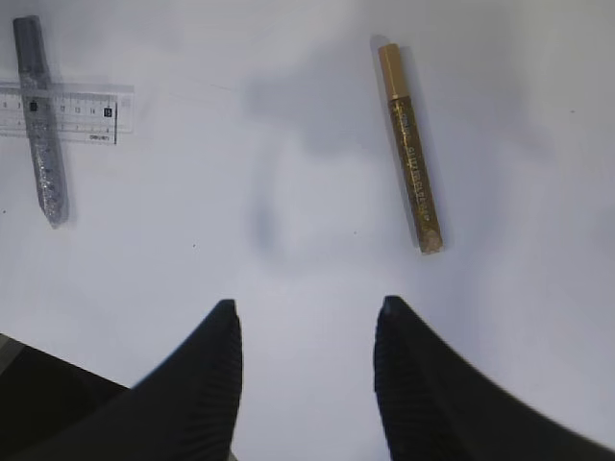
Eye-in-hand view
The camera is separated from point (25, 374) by 32 cm.
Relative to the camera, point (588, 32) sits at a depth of 28 cm.
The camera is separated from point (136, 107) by 30 cm.
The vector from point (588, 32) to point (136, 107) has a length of 28 cm.
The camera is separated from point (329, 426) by 32 cm.
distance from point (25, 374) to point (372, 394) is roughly 23 cm
